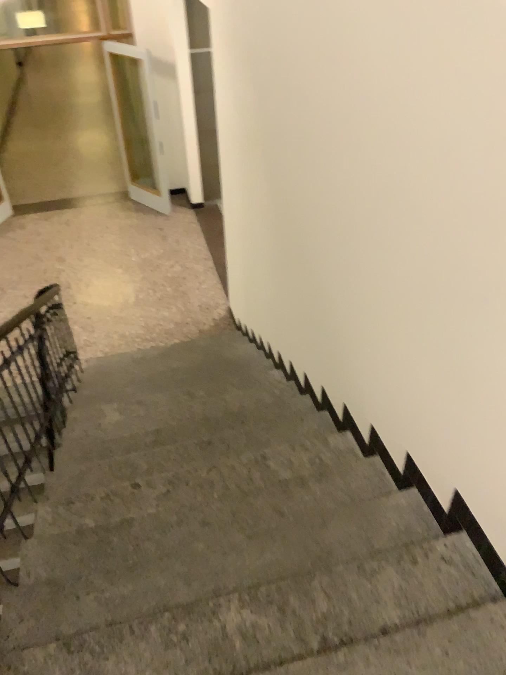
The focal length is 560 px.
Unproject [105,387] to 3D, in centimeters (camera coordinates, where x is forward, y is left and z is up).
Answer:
(438, 114, -44)

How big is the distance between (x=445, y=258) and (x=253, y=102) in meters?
2.50

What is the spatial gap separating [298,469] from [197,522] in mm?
559

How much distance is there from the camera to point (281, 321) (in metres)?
3.97

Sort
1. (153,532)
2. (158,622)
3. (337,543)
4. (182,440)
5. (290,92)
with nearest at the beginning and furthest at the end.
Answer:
1. (158,622)
2. (337,543)
3. (153,532)
4. (290,92)
5. (182,440)

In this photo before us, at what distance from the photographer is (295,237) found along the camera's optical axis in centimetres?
334

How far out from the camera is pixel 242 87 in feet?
12.4

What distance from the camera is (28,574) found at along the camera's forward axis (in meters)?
2.12

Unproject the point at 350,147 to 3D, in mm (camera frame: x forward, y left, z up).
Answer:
(2301, -403, 746)

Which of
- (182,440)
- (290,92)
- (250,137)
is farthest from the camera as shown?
(250,137)

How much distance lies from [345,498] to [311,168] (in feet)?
5.25

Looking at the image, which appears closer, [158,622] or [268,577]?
[158,622]

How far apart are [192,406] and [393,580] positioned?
208 centimetres

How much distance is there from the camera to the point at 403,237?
2.01 meters

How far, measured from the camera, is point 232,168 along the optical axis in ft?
14.5

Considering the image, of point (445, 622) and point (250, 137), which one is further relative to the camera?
point (250, 137)

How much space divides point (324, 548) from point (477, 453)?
656 mm

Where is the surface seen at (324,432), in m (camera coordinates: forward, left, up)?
(2.91, -0.37, -0.53)

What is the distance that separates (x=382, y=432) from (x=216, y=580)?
3.43 feet

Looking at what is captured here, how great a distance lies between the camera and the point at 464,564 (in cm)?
181

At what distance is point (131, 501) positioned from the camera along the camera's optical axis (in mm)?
2537

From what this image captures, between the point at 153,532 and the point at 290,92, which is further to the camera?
the point at 290,92

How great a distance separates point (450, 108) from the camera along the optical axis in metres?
1.60
